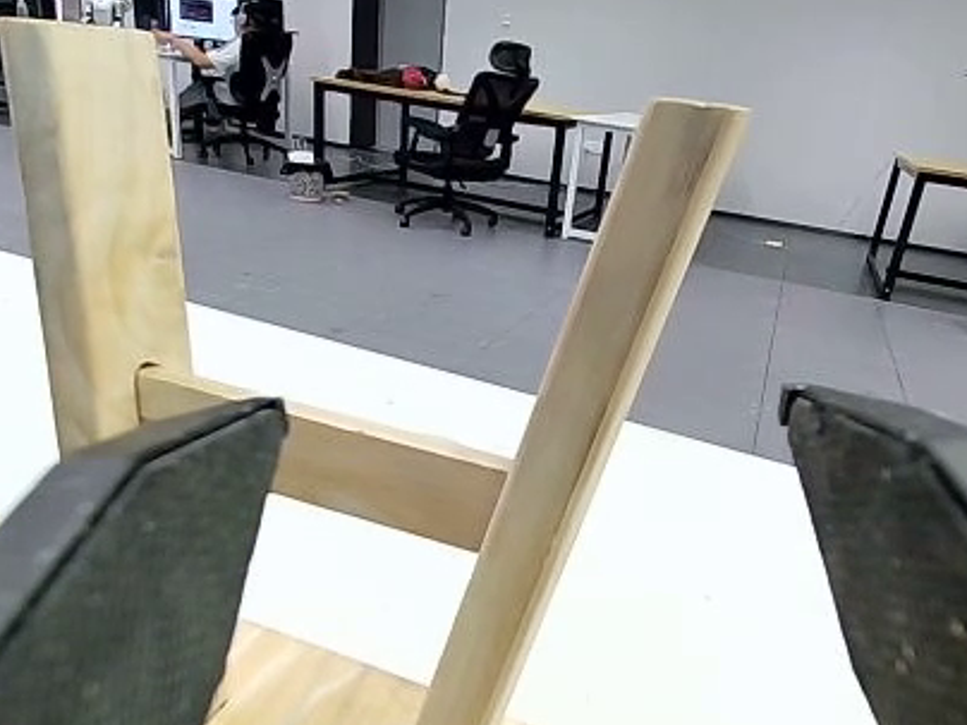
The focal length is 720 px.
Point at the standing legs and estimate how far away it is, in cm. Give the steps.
Position in the image: (578, 462)
Edges: (515, 459), (594, 492)
Size in the image = sqrt((594 - 515)^2 + (492 - 459)^2) = 86 px
Real size: about 1.9 cm
Depth = focal length * real size / size in the image = 720 * 1.9 / 86 = 15.9 cm
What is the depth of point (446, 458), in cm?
18.2
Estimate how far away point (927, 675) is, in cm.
6.8
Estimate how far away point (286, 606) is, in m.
0.300
